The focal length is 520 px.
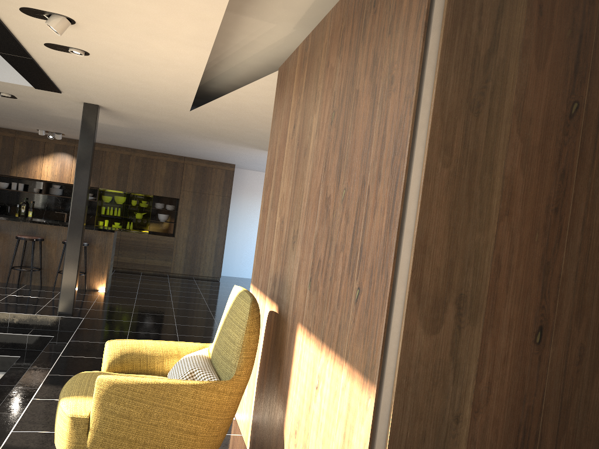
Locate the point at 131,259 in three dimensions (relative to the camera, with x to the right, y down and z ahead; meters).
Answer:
(-3.70, 0.62, 11.45)

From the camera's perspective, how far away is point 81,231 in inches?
260

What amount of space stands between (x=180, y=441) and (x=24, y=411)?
164cm

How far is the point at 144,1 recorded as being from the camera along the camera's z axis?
3.02 m

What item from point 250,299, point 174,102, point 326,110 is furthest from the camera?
point 174,102

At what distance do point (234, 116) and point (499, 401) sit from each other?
16.3 ft

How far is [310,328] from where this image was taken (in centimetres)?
246

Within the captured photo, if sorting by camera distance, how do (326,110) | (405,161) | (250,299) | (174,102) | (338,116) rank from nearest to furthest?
(405,161), (338,116), (326,110), (250,299), (174,102)

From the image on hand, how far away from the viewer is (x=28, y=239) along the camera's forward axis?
7848 millimetres

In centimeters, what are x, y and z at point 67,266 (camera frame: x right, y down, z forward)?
(-294, 45, 657)

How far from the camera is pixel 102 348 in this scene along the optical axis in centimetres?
530

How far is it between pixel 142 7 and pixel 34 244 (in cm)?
592

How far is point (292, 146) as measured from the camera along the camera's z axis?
3.24 meters

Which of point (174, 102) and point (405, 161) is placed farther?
point (174, 102)

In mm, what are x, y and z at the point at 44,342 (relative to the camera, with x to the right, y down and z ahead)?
(-3022, 1314, 6153)

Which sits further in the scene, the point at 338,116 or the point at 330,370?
the point at 338,116

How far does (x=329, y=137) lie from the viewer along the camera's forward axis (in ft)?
8.32

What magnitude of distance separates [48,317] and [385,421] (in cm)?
577

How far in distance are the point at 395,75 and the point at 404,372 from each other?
3.42 feet

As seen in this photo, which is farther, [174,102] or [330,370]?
[174,102]

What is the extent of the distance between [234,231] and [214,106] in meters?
7.33

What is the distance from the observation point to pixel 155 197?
12275 mm

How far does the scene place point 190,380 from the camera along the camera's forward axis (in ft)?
9.22
